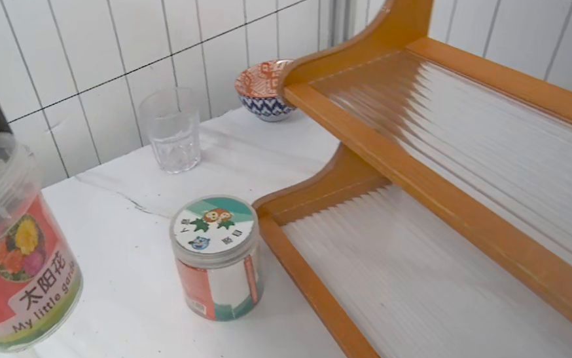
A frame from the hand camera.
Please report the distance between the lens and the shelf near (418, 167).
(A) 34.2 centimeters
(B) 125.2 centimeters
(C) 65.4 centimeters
A
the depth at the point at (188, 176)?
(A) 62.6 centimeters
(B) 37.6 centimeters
A
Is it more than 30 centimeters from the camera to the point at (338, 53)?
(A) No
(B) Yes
B
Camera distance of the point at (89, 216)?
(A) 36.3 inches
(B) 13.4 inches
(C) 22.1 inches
C
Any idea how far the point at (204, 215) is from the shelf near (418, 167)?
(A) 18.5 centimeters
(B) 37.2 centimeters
A
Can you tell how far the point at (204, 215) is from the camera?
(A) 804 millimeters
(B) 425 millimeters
B
